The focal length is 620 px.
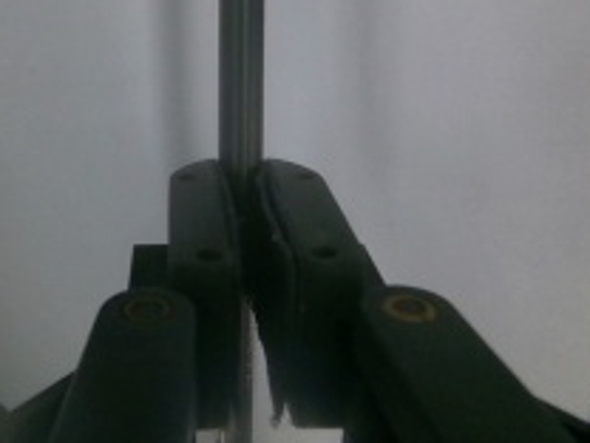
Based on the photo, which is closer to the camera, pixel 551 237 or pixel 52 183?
pixel 52 183

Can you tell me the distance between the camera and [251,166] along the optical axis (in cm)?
9.2

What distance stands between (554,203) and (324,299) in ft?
0.362

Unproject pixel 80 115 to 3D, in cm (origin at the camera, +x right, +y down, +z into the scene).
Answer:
(-5.4, -2.7, 14.7)

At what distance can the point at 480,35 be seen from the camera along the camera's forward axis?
0.526 feet

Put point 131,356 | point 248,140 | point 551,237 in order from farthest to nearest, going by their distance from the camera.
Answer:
point 551,237 → point 248,140 → point 131,356

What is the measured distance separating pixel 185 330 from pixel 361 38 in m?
0.111

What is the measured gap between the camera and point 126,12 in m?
0.146

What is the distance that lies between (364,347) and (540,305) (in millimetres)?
112

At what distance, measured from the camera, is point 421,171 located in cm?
16.1

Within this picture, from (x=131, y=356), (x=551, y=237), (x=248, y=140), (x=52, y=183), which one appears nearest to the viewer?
(x=131, y=356)

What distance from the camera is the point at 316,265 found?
75mm

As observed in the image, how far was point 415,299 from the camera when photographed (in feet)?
0.249

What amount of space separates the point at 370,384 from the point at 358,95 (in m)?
0.101

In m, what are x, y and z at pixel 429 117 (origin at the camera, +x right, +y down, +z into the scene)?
(0.033, -0.026, 0.160)

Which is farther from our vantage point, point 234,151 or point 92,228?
point 92,228

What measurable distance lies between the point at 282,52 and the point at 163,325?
4.07 inches

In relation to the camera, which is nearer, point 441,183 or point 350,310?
point 350,310

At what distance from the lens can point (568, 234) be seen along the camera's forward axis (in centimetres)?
16.8

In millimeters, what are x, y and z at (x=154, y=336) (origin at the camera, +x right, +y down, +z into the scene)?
(-15, 12, 63)

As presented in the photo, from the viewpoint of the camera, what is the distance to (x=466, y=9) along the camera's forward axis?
15.9 centimetres

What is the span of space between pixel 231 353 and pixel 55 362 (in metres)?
0.095

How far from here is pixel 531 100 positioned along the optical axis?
164 mm
